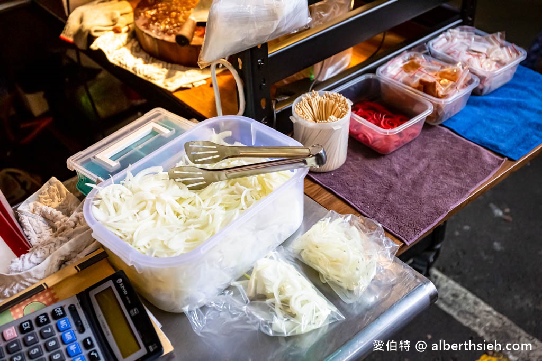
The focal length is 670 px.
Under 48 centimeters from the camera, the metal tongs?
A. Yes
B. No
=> B
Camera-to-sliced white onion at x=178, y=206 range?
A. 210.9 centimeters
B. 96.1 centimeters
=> B
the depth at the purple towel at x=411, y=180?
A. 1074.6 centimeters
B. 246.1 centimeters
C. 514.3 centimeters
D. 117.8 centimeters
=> D
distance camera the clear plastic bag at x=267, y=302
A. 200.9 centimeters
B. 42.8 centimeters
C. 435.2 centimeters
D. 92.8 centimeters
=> D
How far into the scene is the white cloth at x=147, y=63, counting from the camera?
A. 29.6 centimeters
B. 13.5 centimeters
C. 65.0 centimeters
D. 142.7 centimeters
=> D
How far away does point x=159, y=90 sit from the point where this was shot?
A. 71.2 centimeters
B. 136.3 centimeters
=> B
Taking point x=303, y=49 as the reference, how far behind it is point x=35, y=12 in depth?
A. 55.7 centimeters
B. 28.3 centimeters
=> A
